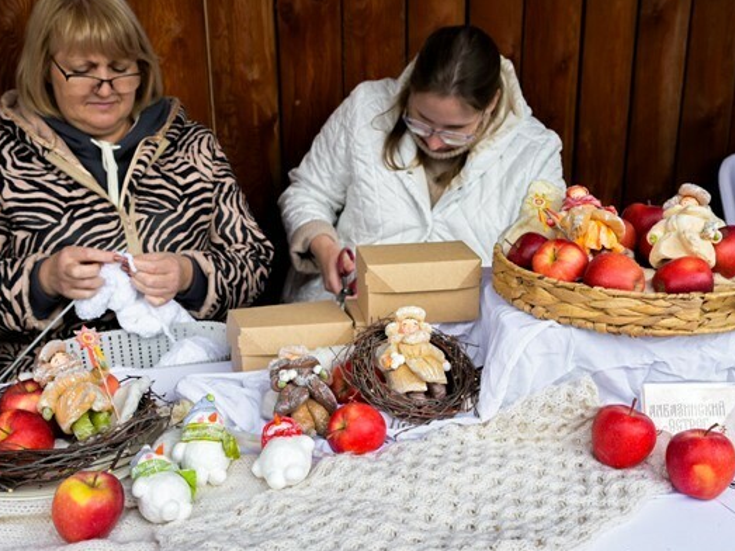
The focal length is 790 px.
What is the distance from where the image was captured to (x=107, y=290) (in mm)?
1524

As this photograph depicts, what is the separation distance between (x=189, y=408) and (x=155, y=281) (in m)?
0.42

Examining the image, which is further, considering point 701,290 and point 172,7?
point 172,7

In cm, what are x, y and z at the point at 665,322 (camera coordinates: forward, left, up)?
(111, -42, -7)

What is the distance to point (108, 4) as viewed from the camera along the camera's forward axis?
5.47ft

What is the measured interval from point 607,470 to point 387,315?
1.42 feet

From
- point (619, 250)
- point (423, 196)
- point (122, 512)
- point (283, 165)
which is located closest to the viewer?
point (122, 512)

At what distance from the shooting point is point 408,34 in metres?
2.32

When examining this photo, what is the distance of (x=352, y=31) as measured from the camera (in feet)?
7.42

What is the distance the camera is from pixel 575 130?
101 inches

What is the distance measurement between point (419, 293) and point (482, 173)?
76cm

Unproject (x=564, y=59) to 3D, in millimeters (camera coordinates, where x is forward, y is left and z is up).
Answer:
(2455, -608, 667)

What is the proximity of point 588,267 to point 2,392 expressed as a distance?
0.87 meters

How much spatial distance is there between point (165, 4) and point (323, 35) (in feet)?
1.45

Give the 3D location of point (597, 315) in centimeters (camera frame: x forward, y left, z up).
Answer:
(114, -33, -6)

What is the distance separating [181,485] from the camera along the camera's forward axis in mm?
957

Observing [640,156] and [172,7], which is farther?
[640,156]

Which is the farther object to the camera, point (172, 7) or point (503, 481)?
point (172, 7)

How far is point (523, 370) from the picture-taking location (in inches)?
46.7

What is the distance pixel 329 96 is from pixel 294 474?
1.50m

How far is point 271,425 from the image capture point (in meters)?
1.09

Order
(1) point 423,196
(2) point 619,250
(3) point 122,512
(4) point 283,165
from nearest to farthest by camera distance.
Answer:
1. (3) point 122,512
2. (2) point 619,250
3. (1) point 423,196
4. (4) point 283,165

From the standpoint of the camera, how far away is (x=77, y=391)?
1063 millimetres
